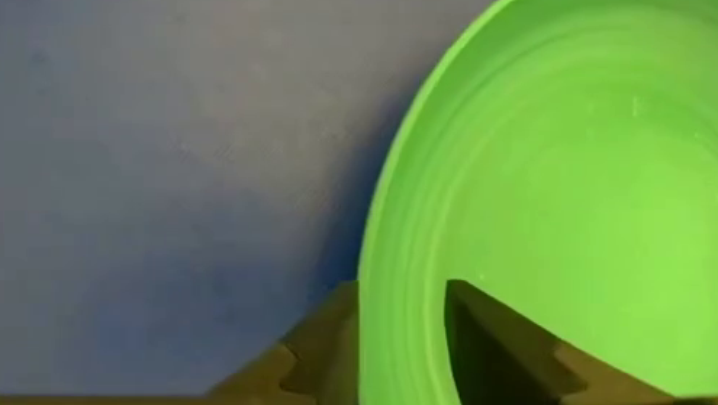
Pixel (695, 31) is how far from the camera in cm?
18.0 centimeters
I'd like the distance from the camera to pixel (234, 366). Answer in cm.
15.1 centimeters
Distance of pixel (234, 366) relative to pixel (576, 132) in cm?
14.9 centimeters
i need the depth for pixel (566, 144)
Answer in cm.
17.7 centimeters
